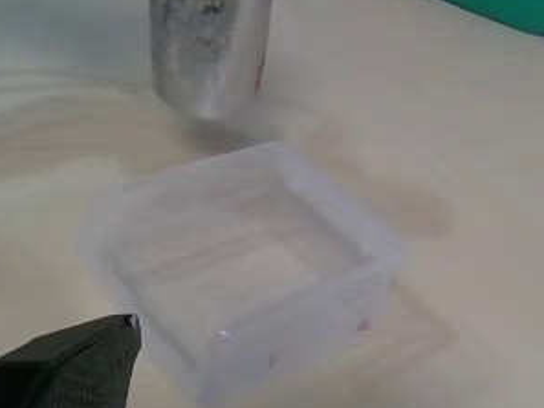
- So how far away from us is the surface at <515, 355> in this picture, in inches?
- 11.9 inches.
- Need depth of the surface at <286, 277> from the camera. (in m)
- 0.333 metres.
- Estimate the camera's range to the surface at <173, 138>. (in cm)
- 42.2 centimetres.
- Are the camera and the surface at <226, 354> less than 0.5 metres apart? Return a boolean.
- True
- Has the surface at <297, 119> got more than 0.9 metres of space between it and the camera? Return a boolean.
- False
